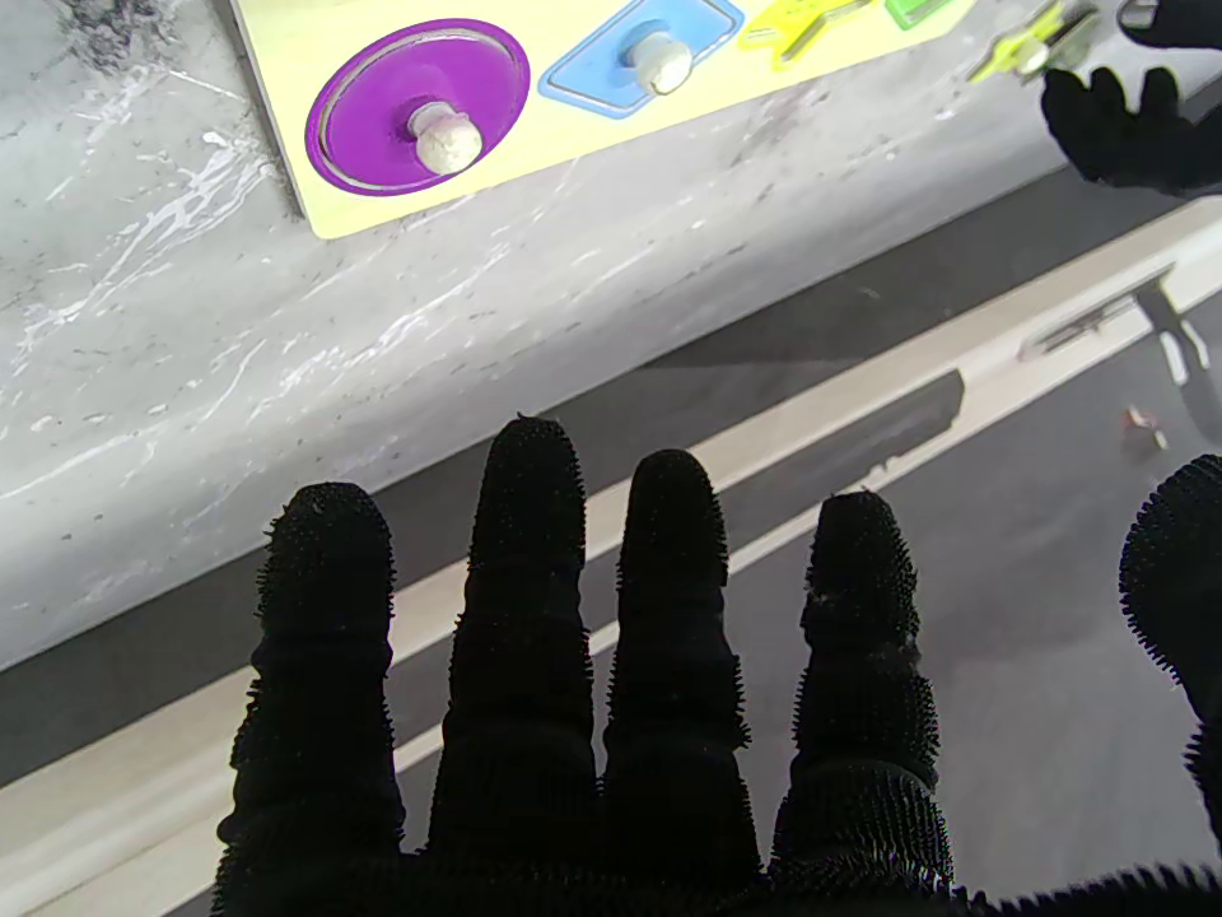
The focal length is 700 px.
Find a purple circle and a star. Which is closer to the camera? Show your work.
Purple circle: at (452, 61), depth ~ 13.5 cm
Star: at (792, 40), depth ~ 19.5 cm
Compare the depths: 13.5 < 19.5
Closer to the camera: purple circle
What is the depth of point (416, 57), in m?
0.130
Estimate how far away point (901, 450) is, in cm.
60.2
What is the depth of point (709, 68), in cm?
18.7
